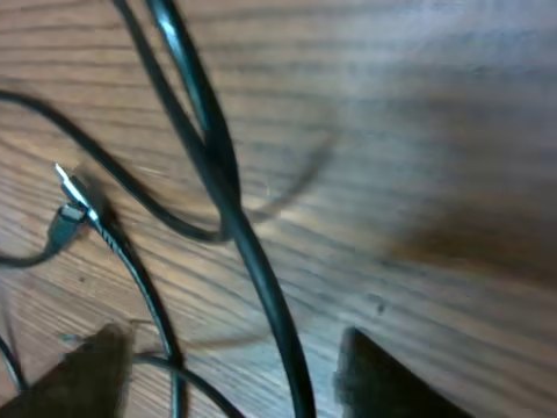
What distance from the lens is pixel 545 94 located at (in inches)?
3.95

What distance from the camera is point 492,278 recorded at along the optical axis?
0.114 m

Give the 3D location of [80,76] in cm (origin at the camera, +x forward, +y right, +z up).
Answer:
(15.0, -8.3, 5.6)

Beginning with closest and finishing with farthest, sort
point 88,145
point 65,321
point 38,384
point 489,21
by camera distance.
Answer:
point 38,384 < point 489,21 < point 88,145 < point 65,321

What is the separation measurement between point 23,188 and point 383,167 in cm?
17.1

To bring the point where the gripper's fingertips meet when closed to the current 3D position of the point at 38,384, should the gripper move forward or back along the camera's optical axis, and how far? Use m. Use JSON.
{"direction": "back", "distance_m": 0.034}

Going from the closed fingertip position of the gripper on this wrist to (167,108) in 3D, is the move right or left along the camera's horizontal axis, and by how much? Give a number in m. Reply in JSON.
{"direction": "left", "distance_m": 0.030}

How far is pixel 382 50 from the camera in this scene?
11.0 cm

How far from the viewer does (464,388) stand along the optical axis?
124 millimetres

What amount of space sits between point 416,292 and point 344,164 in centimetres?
4.6

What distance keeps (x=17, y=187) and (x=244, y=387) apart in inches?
5.81

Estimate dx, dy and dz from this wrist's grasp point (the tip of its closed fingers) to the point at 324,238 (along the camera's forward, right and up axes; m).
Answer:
(0.034, 0.025, 0.024)

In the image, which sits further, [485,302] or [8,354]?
[8,354]

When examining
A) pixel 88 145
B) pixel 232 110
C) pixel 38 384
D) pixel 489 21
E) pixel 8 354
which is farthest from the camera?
pixel 8 354

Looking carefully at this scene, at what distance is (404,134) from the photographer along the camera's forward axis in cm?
11.3

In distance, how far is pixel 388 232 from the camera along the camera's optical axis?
0.397 feet

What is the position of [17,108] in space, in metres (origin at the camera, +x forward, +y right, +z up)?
(0.167, -0.124, 0.048)

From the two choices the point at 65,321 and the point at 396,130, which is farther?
the point at 65,321

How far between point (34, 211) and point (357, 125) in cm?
16.1

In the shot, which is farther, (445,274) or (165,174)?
(165,174)

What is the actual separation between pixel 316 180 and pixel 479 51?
0.183 feet

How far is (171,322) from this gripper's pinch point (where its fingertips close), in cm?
7.8

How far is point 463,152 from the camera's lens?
109 millimetres

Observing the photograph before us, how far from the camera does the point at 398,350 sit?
0.128 meters

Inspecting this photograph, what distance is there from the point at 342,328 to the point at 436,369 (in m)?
0.031

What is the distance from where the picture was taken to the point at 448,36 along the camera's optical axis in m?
0.104

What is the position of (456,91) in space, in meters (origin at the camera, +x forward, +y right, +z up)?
(0.106, 0.048, 0.032)
